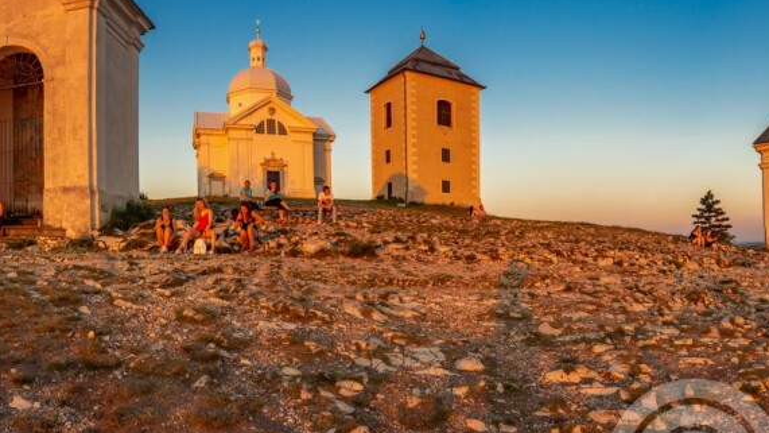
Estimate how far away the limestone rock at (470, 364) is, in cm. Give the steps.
Edge pixels: (454, 364), (485, 366)
Real size ~ 34.5 cm
Size in the image = sqrt((485 - 454)**2 + (366 - 364)**2) = 31 px
Focal length ~ 630 px
Depth = focal length * real size / size in the image = 630 * 34.5 / 31 = 701.1 cm
